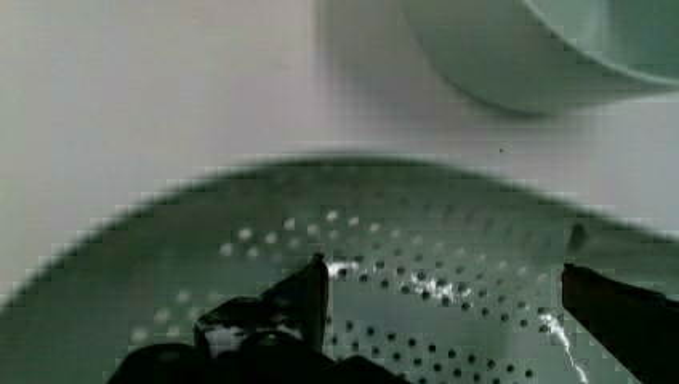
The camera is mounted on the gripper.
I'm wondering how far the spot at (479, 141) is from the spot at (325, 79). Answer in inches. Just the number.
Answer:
3.0
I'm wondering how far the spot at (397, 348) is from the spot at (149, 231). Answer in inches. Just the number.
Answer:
4.1
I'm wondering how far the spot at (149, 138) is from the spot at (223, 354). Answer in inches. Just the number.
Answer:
4.7
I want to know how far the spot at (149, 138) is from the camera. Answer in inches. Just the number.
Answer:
7.7
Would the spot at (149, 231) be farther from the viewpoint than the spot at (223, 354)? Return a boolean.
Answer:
true
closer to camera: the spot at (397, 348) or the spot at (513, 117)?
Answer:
spot at (397, 348)
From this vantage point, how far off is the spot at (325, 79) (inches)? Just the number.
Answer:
8.2
